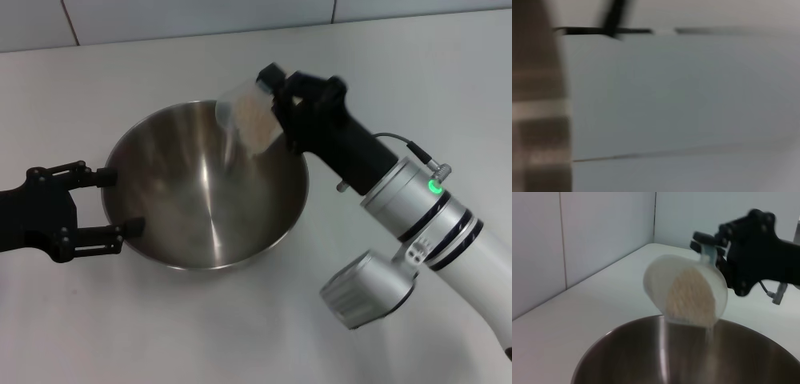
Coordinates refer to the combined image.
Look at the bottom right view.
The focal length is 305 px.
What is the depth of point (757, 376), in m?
0.346
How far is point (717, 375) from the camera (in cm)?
37.5
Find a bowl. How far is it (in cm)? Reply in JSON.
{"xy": [638, 366], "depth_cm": 36.2}
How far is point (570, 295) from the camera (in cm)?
59.2
